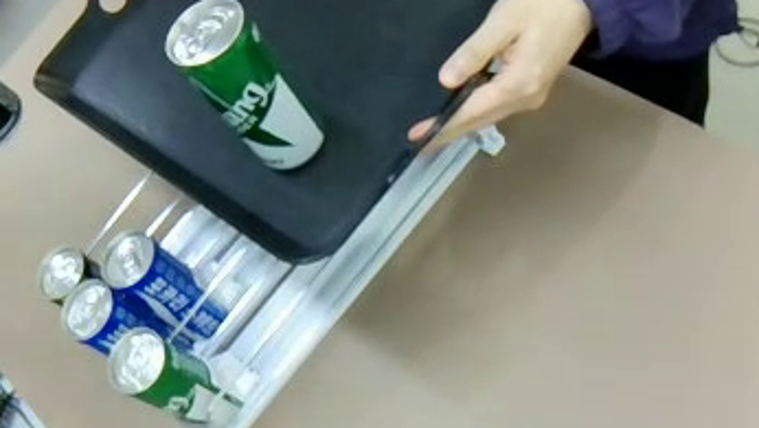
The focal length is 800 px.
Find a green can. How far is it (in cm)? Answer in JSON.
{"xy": [156, 374], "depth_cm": 58.0}
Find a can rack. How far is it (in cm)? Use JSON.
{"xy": [284, 308], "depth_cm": 72.0}
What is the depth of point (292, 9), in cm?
62.0
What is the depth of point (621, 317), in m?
0.626
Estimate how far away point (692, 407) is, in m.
0.584
